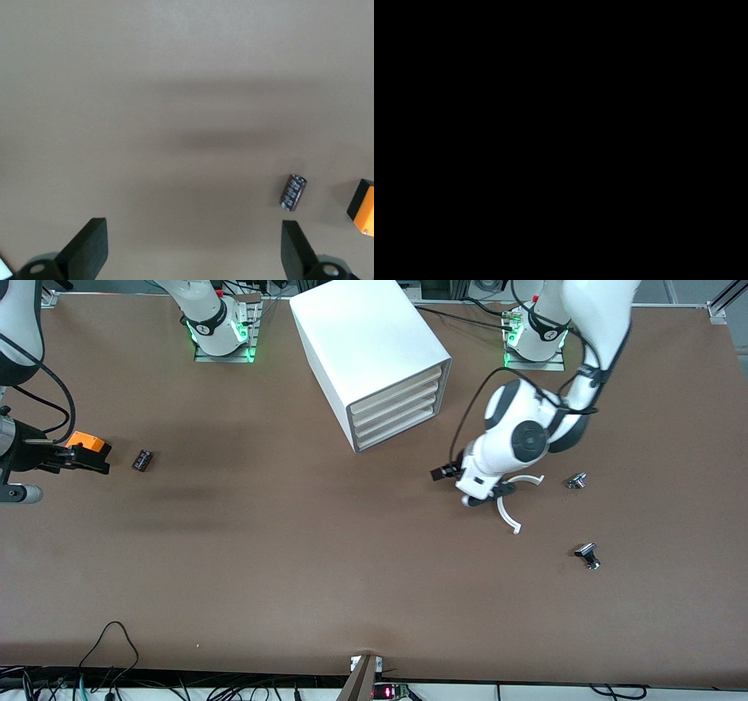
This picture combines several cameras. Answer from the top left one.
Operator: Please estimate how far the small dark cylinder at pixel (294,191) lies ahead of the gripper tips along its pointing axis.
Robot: 35.4 centimetres
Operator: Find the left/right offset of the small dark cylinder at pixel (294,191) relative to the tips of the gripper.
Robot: 15.3 centimetres right
